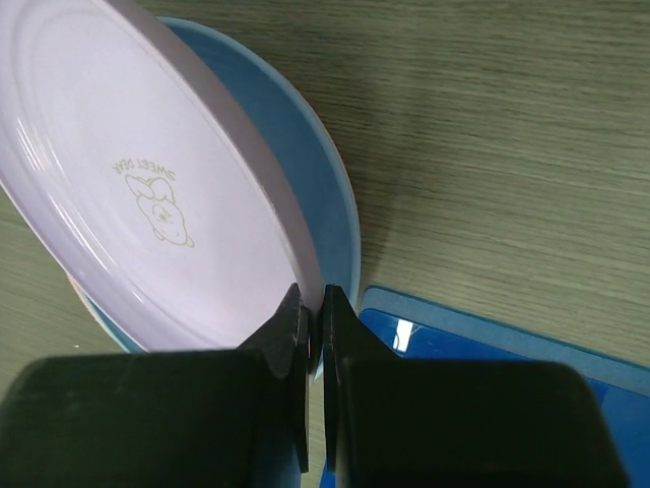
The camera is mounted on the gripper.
Between pixel (84, 197) and the blue plate at pixel (316, 163), which is nearer the lens?
The blue plate at pixel (316, 163)

In this picture, how far from the camera is the lavender plate at pixel (151, 184)? Measure in cm.
16.4 cm

How far away does pixel (545, 199) sit from the point where this was shot? Measure in cm.
17.0 cm

what's the real distance the lavender plate at pixel (151, 184) to pixel (280, 349)
Measure in cm.
11.2 cm

How far away does pixel (103, 169) sit from the point where this was shot? Measure in cm.
17.7 cm

So is pixel (425, 97) further from the camera than 40 cm, would you say?
No

How far does pixel (380, 271) lie from the point of view of this shot? Measure in cm.
20.7 cm

Estimate the camera's range to pixel (408, 111). Measure in cm.
17.8 cm

